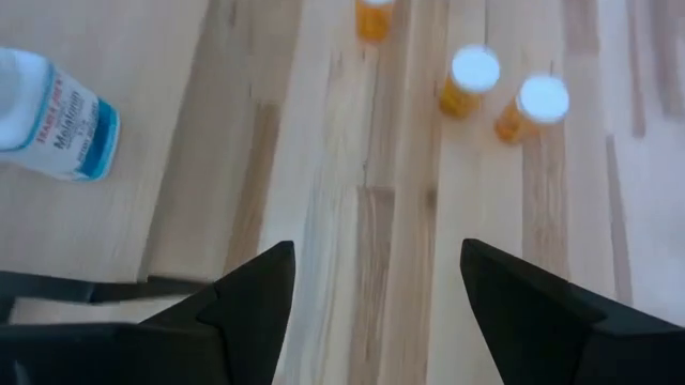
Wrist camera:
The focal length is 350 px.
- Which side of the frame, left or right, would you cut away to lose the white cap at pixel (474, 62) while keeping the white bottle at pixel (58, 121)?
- right
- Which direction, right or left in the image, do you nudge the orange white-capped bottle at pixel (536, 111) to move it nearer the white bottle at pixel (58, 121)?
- left
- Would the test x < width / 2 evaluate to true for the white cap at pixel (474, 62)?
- no
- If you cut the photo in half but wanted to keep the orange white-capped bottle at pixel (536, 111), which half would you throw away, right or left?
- left
